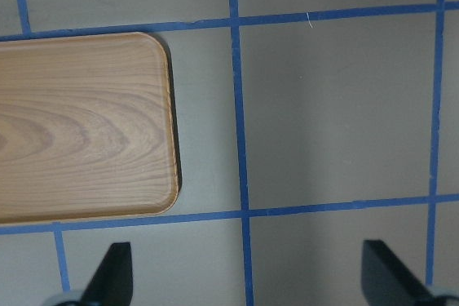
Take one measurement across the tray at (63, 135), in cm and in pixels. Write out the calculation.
Physical size ≈ 22.3 cm
Edges: (55, 38), (66, 217)
Size in the image = √((66 − 55)² + (217 − 38)²) = 179 px
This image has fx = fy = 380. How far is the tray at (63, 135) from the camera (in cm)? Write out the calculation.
Depth = focal length × physical size / size in the image = 380 × 22.3 / 179 = 47.3 cm
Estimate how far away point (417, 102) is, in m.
0.46
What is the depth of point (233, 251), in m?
0.49
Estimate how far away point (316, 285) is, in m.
0.50
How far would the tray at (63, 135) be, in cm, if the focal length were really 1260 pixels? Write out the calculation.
Depth = focal length × physical size / size in the image = 1260 × 22.3 / 179 = 157.0 cm
